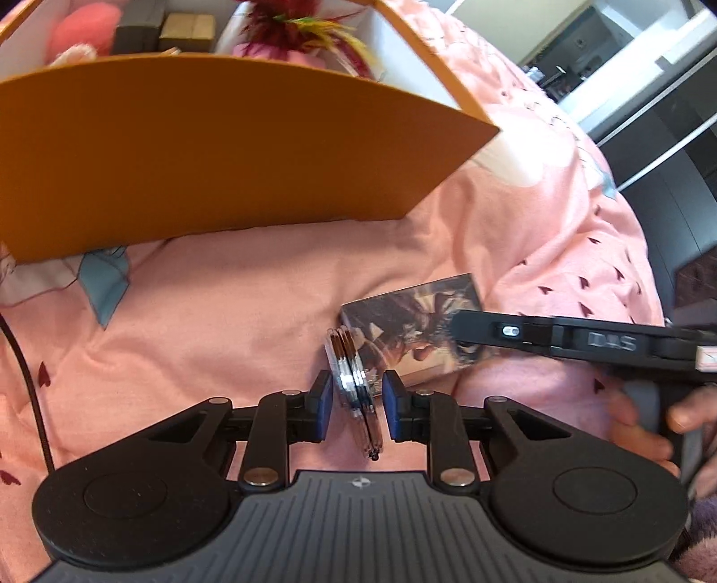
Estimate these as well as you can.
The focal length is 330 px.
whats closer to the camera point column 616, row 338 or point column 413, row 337 Point column 616, row 338 is nearer the lens.
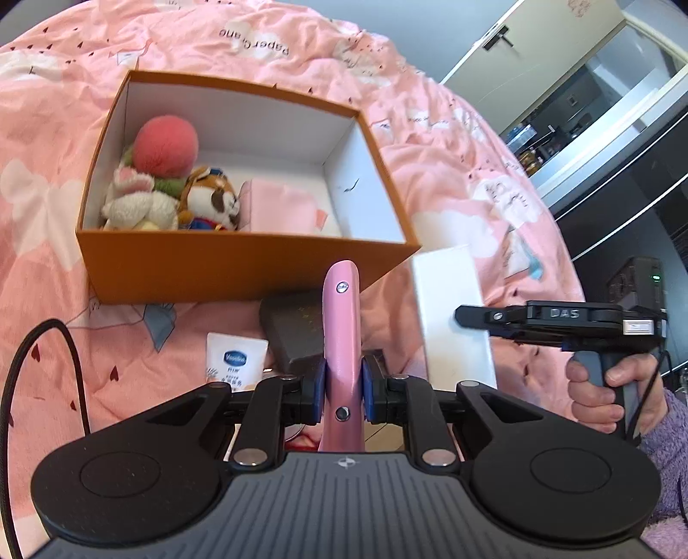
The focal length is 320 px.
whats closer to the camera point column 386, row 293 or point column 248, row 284 Point column 248, row 284 is nearer the lens.
